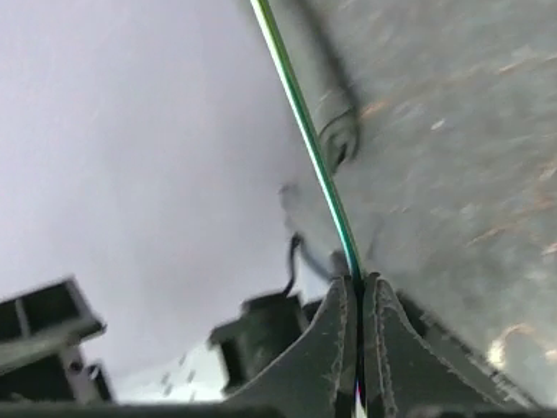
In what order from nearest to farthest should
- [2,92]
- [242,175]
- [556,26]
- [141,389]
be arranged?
[556,26], [141,389], [2,92], [242,175]

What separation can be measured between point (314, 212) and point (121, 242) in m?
0.263

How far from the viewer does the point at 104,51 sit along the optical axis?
763 millimetres

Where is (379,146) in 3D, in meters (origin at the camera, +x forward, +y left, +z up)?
(0.506, -0.084, 0.051)

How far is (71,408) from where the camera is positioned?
0.035 metres

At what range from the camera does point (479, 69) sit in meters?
0.340

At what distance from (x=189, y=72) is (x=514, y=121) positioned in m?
0.543

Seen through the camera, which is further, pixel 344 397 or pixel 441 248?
pixel 441 248

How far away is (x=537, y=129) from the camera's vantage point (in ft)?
0.992

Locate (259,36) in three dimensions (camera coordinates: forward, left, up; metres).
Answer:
(0.804, 0.021, 0.218)

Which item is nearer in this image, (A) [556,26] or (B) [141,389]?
(A) [556,26]

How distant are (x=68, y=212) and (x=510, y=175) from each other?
605 mm

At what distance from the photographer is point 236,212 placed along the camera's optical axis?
34.15 inches

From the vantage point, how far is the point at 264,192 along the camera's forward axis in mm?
870

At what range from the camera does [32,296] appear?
11.38 inches

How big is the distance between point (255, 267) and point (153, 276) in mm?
139

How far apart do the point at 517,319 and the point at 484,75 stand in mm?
147

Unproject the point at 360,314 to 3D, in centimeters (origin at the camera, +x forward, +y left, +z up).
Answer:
(11.5, -1.5, -2.0)

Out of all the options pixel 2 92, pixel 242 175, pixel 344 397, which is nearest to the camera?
pixel 344 397

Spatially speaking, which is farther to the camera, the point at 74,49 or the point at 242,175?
the point at 242,175

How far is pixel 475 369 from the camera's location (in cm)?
42.8

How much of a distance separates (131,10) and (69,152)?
18.2 centimetres

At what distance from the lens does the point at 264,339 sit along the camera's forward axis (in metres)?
0.539
